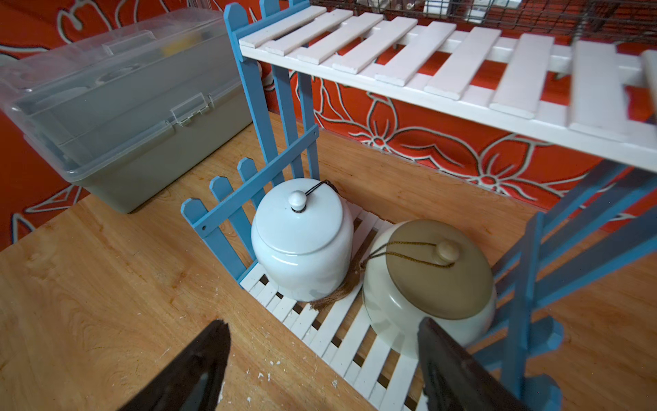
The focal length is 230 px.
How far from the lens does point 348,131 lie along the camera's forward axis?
581mm

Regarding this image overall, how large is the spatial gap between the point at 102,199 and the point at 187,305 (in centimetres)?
24.5

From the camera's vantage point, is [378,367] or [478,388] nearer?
[478,388]

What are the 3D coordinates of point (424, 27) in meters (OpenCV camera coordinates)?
(0.086, -0.135, 0.192)

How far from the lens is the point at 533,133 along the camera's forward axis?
0.11 meters

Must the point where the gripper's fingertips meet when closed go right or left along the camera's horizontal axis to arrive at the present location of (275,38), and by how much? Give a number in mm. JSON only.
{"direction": "left", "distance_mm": 41}

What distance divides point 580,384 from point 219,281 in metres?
0.47

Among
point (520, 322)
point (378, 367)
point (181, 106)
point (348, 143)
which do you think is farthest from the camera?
point (348, 143)

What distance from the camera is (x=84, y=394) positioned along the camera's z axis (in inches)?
10.99

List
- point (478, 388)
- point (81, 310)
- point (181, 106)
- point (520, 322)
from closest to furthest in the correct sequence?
point (478, 388), point (520, 322), point (81, 310), point (181, 106)

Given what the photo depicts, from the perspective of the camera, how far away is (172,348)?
30.4cm

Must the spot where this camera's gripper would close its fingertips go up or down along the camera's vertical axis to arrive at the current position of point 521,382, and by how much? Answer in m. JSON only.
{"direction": "down", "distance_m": 0.060}

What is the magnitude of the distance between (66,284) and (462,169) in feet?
2.40

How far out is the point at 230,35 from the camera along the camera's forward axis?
0.636ft

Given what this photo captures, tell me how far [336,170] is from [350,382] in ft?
1.14

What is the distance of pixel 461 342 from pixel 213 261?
1.154 ft

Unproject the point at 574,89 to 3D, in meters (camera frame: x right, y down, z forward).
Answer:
(0.131, -0.053, 0.119)

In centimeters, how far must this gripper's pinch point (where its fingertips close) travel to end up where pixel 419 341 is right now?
4.1

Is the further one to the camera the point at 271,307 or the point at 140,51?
the point at 140,51

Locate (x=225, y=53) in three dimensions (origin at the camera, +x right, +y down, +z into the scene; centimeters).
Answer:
(-20.4, -29.2, 48.9)

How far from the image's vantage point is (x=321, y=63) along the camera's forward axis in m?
0.16

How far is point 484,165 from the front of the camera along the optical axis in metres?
0.45

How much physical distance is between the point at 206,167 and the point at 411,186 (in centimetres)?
44.8

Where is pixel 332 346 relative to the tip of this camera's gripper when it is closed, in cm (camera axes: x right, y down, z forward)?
(1.3, 11.6, 18.7)

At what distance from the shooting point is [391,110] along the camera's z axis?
483 mm

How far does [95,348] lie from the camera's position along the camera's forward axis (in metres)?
0.31

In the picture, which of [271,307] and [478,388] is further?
[271,307]
